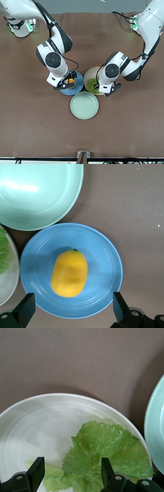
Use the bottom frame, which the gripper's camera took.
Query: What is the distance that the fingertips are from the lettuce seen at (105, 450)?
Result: 4 centimeters
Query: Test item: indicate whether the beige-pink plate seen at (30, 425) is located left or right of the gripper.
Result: left
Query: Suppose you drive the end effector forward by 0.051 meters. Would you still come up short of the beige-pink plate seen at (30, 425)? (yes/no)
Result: no
